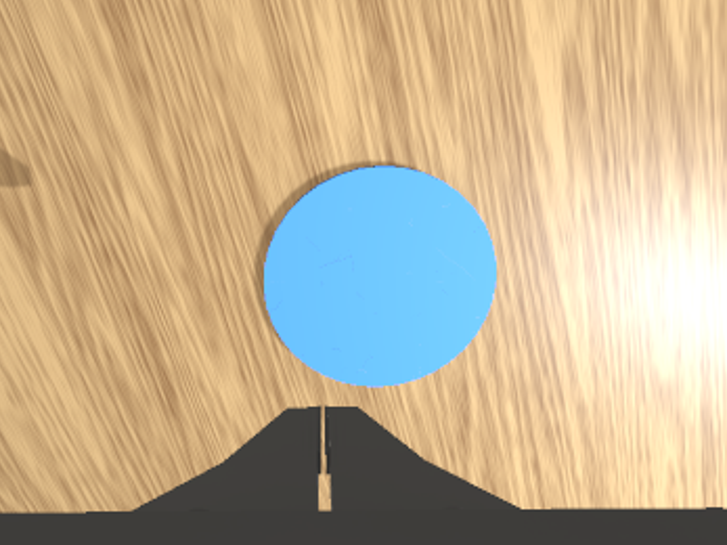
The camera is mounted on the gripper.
* **the coaster at (380, 275) offset from gripper (L/R):** 2.5 centimeters to the right
* **the coaster at (380, 275) vertical displacement from fingertip boresight, wrist camera:** 0.6 centimeters up
* **lateral correction for the point at (214, 133):** left
* **left or right from the jaws to the point at (197, 214):** left
* **hand move to the point at (614, 135):** 11.7 centimeters to the right; 6.4 centimeters up; 10.3 centimeters forward
